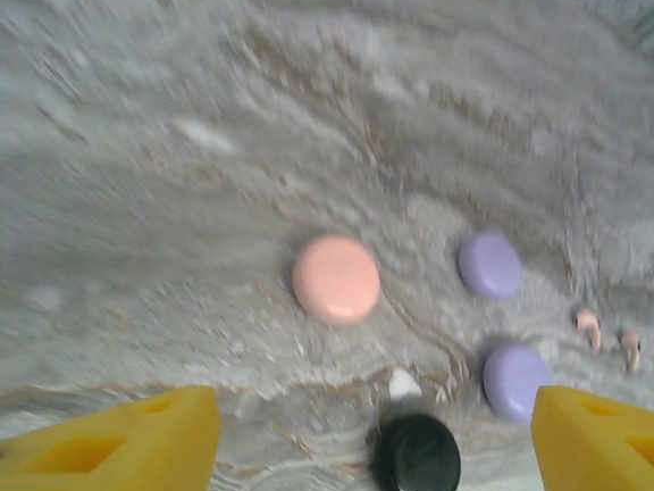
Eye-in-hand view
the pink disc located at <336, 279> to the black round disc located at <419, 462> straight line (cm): 10
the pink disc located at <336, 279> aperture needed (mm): 49
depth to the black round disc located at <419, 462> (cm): 22
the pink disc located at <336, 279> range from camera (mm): 237
